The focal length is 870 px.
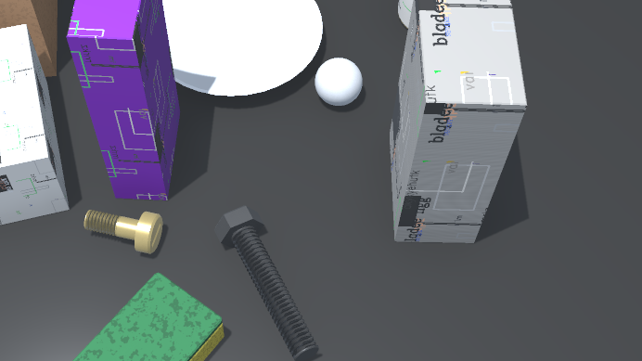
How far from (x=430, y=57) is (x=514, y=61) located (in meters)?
0.052

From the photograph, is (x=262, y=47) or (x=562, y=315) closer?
(x=562, y=315)

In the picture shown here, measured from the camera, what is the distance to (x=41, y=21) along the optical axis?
708mm

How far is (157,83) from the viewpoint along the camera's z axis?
2.029 feet

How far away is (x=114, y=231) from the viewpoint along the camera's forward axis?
649 millimetres

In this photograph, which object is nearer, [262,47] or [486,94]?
[486,94]

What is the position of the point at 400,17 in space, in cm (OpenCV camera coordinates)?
(7.2, -14.8, 79.4)

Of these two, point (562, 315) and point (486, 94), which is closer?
point (486, 94)

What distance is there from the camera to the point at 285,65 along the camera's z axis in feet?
2.466

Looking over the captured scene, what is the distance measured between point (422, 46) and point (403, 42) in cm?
23.7

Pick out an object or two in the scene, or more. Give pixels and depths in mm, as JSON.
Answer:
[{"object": "ball", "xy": [339, 82], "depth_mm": 713}, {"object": "box", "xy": [2, 126], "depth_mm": 630}, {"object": "bolt", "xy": [266, 278], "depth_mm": 626}, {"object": "sponge", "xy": [146, 353], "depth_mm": 584}]

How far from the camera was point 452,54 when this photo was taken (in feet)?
1.803

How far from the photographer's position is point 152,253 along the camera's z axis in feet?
2.167

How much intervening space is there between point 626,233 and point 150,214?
369mm

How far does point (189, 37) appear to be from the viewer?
2.540 feet

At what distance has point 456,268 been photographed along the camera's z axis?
2.177 feet

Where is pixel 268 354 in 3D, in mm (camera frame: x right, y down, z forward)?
(-37, 124, 620)
